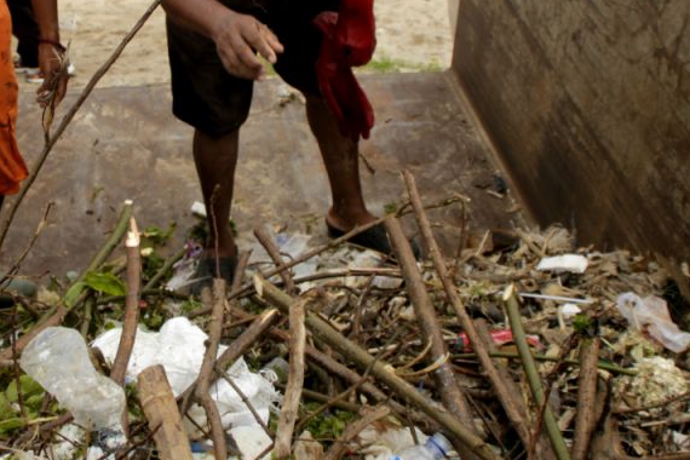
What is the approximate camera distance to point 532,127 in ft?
16.1

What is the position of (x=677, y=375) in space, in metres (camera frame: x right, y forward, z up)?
(0.93, 3.22, -0.41)

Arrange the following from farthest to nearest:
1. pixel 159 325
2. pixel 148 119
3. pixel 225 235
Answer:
pixel 148 119 → pixel 225 235 → pixel 159 325

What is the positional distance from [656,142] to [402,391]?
1.79 meters

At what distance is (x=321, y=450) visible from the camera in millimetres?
2598

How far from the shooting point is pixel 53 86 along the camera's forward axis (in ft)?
11.9

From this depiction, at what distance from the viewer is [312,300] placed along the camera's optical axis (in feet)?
10.7

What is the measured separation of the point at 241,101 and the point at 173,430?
1938 millimetres

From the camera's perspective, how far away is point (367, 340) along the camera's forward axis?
3.15m

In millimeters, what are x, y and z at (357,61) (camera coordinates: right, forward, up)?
(44, 3972, 619)

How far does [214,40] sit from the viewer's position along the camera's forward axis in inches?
132

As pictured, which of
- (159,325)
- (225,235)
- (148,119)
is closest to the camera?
(159,325)

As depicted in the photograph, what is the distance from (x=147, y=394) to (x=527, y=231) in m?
2.38

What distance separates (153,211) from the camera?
4730 mm

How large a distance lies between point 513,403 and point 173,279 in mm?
1765

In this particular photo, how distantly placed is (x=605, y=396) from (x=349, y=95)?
181 centimetres

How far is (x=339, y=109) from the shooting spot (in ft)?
13.4

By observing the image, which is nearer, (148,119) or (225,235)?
(225,235)

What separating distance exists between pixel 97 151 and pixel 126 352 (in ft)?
8.42

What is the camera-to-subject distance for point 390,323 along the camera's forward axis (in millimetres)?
3227

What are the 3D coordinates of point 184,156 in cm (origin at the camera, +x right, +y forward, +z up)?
(-76, 510, 35)

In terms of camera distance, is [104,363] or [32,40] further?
[32,40]

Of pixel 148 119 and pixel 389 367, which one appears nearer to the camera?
pixel 389 367
